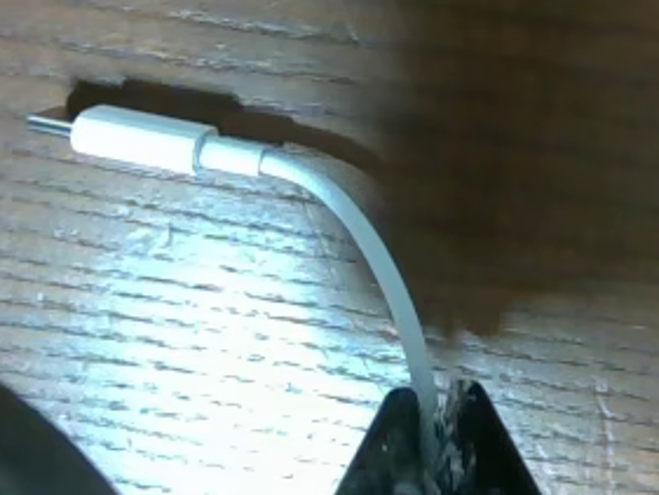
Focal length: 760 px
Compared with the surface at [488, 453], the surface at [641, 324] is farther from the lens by 3 centimetres.
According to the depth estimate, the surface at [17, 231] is 12 centimetres from the camera.
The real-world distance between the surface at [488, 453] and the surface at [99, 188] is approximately 7 centimetres.
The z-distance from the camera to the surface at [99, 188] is 11 centimetres.
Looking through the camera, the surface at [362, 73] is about 10 centimetres away.
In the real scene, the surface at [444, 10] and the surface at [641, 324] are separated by 5 centimetres, point to point.
